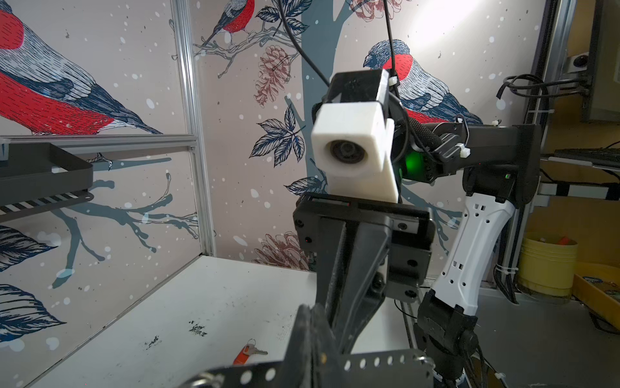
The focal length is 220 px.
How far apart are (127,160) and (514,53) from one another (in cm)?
103.9

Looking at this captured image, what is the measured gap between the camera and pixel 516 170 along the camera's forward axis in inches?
13.63

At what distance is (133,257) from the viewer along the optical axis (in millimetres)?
633

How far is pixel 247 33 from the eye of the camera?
670 mm

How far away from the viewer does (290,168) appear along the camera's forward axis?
0.735 meters

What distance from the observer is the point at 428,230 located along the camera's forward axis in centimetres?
14.7

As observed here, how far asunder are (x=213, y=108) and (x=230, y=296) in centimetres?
58.1

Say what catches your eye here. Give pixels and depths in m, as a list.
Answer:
- red-tagged key (247, 352): 0.470 m

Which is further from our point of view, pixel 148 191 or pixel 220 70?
pixel 220 70

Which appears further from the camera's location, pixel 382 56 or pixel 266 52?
pixel 266 52

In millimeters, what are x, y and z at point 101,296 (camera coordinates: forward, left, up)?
(557, 529, -258)

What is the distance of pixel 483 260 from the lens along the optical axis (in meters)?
0.377

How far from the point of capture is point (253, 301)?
61.6 cm

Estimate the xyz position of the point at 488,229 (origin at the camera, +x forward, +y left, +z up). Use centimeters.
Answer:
(37.3, -30.8, -6.4)

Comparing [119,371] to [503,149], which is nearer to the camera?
[503,149]

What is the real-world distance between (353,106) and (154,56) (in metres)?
0.812

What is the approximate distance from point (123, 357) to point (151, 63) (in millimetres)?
712

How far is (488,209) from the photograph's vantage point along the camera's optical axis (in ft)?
1.226
